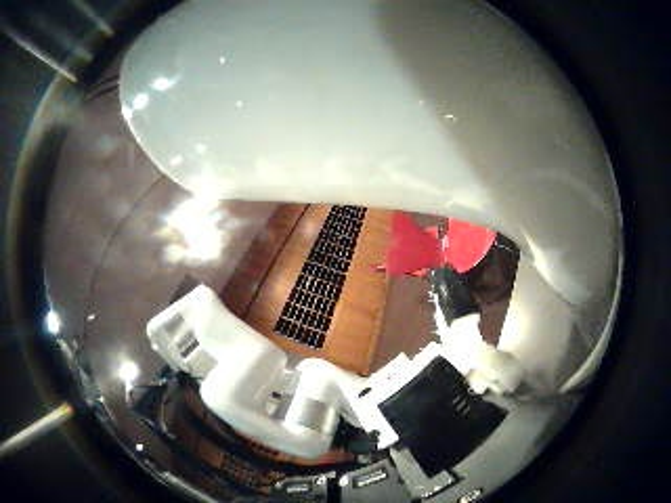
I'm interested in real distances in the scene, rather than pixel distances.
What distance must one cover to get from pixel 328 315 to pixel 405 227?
2285 millimetres

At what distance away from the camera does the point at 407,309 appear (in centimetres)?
199.5

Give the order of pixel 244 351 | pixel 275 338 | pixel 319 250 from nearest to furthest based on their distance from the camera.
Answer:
pixel 244 351
pixel 275 338
pixel 319 250

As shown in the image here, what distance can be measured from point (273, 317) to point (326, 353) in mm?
1102

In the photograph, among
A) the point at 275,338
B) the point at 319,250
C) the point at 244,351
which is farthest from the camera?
the point at 319,250

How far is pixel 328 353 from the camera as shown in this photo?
7.855 feet

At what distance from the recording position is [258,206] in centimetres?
301.5

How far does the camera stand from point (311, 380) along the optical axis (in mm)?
200

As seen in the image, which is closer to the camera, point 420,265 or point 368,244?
point 420,265

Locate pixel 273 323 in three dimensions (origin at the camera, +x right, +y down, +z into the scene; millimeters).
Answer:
(-1060, 1341, 2518)

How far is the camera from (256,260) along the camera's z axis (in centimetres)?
301.9

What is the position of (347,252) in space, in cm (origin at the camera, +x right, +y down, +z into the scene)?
(28.6, 11.4, 352.4)

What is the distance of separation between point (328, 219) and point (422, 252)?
10.484ft

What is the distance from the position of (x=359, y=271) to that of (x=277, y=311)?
1.783 metres

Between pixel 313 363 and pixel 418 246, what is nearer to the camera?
pixel 313 363

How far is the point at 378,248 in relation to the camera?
3609mm

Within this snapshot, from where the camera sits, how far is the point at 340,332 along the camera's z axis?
2605 millimetres

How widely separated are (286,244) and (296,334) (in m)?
1.831

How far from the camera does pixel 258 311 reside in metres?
2.587

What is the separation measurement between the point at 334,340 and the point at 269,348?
2723 mm

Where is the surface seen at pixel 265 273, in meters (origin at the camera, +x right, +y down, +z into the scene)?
(-1.340, 0.508, 2.923)

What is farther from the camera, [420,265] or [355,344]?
[355,344]

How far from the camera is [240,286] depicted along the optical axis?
272.1cm
